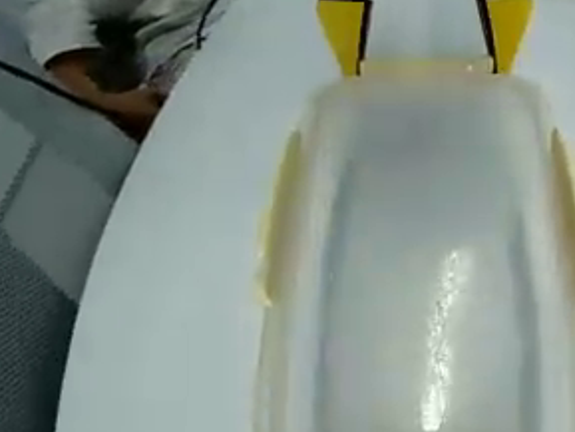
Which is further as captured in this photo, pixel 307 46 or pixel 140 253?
pixel 307 46

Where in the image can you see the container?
(430, 287)

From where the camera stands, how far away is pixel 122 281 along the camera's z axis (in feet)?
0.91

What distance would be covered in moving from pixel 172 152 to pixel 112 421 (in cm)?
20.0

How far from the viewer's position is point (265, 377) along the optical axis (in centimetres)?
20.6

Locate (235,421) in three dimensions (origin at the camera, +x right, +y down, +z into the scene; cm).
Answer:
(-3.2, 10.2, 20.1)

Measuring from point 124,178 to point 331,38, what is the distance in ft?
0.76

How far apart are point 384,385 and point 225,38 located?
374 mm

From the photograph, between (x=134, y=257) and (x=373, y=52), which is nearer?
(x=134, y=257)

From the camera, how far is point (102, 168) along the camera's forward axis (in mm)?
337

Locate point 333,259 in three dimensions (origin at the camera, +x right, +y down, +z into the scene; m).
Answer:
(0.024, 0.023, 0.223)

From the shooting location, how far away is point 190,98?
0.37m

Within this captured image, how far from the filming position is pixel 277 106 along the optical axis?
323 millimetres

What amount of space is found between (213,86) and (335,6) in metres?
0.22

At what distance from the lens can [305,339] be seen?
0.673 ft

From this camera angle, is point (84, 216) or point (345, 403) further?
point (84, 216)

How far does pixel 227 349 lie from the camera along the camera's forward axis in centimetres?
22.4

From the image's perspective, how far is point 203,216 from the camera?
282mm
